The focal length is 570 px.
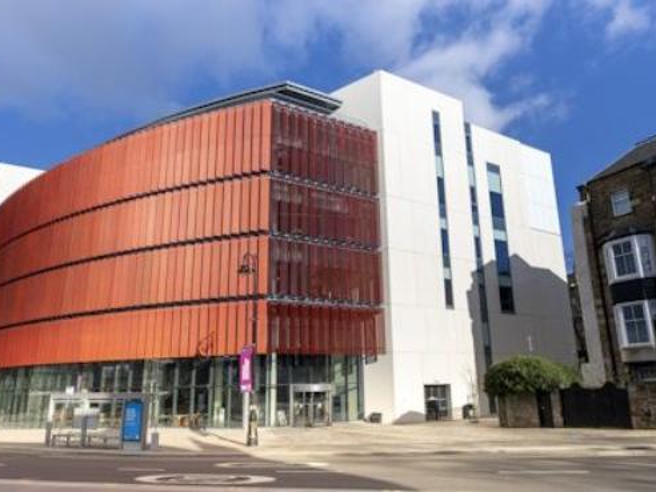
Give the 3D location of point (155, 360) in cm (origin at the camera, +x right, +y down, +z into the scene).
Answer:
(-1259, 836, 4239)

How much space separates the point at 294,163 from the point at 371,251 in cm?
869

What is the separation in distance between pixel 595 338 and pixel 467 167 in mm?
19962

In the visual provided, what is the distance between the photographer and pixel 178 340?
39.6 m

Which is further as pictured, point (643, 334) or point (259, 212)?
point (259, 212)

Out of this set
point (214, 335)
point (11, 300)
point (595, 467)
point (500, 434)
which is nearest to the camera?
point (595, 467)

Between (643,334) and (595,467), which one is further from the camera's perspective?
(643,334)

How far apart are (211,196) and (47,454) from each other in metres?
21.9

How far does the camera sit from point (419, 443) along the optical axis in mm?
24011

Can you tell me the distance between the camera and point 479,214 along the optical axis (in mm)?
50138

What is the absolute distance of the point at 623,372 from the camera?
109ft

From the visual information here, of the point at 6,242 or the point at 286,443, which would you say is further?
the point at 6,242

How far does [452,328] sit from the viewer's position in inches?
1747

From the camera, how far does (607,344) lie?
1363 inches

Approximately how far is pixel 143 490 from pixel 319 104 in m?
43.0

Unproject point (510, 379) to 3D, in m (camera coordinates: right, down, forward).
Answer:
(9.37, 6.85, 29.25)

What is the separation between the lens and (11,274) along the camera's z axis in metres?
56.2

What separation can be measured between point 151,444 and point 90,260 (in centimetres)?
2444

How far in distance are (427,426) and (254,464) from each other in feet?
67.5

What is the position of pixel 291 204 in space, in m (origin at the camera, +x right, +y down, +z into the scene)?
(-2.60, -2.96, 41.05)

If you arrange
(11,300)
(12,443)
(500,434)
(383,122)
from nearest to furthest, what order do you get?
(500,434), (12,443), (383,122), (11,300)

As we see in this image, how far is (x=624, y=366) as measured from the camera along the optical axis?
3299 cm

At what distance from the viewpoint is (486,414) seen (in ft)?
146
